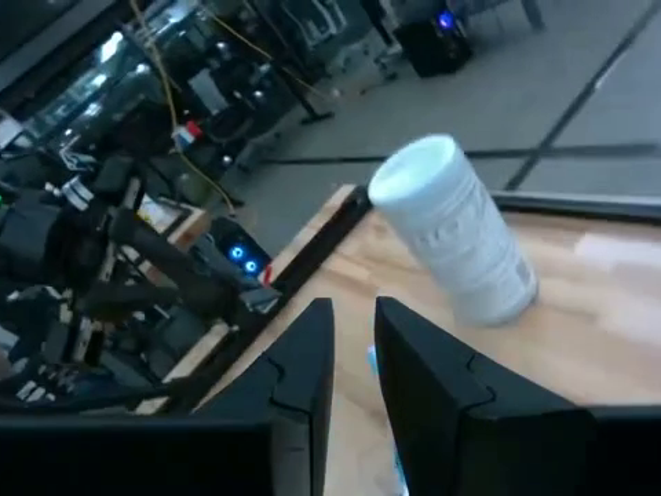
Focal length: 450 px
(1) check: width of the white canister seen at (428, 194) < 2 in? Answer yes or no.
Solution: No
